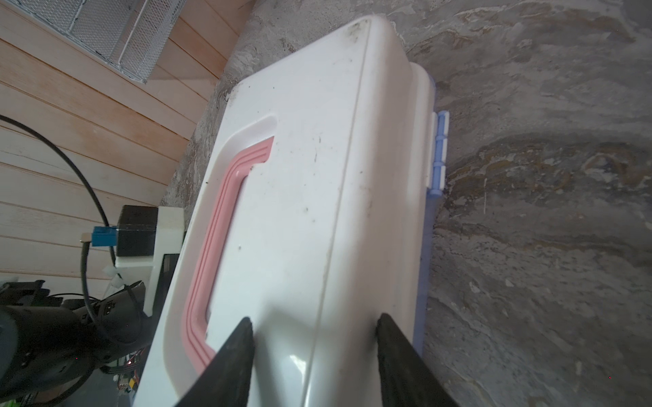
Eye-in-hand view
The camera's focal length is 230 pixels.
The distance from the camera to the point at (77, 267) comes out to 58.9 cm.
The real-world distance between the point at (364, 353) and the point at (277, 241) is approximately 5.4 cm.
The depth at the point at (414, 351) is 7.2 cm.
